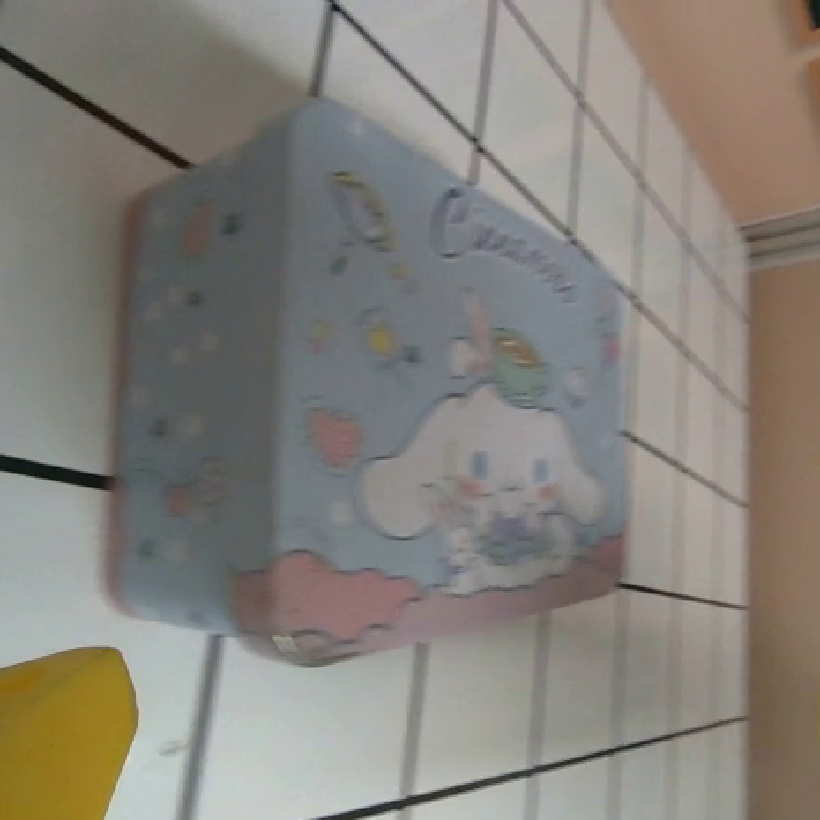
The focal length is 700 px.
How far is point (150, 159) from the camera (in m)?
0.204
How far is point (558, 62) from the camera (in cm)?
42.6
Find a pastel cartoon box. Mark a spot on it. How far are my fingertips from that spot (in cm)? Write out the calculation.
Where the fingertips would meet: pixel (476, 681), depth ≈ 9.4 cm
Pastel cartoon box: pixel (372, 450), depth ≈ 16.6 cm
Forward = object depth − fingertip depth = 16.6 − 9.4 = 7.2 cm
Right of the fingertips ≈ -2.3 cm
Down from the fingertips ≈ -2.9 cm
Straight-line distance = √(forward² + right² + down²) = √(7.2² + (-2.3)² + (-2.9)²) = 8.1 cm
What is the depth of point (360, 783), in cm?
25.4
